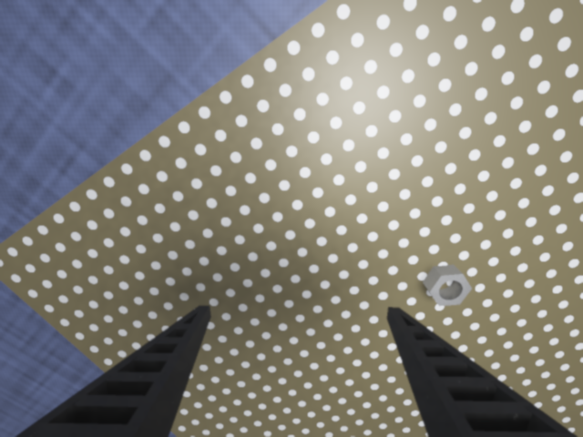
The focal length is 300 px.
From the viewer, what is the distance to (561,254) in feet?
0.54

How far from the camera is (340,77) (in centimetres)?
13.6

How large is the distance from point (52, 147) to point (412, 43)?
174 millimetres

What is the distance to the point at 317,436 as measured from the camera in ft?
0.72

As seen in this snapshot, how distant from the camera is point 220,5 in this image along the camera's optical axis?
127 millimetres

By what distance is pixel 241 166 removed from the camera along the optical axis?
0.492ft

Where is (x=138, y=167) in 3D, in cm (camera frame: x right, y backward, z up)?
(-7.6, -15.1, 2.5)

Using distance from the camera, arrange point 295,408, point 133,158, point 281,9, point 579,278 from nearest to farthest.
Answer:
point 281,9 < point 133,158 < point 579,278 < point 295,408

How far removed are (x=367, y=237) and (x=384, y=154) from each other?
0.145 feet

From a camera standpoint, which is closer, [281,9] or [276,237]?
[281,9]

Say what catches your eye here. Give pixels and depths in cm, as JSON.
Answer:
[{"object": "nut", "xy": [450, 291], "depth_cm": 17.0}]

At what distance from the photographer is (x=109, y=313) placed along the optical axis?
0.598ft

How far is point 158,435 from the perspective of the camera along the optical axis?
0.232ft

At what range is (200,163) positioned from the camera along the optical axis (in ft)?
0.49

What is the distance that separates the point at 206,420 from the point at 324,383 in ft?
0.29

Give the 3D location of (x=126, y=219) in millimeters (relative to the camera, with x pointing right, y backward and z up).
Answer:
(-87, -161, -1)

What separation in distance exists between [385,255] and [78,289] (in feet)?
0.58

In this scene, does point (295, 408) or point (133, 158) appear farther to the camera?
point (295, 408)
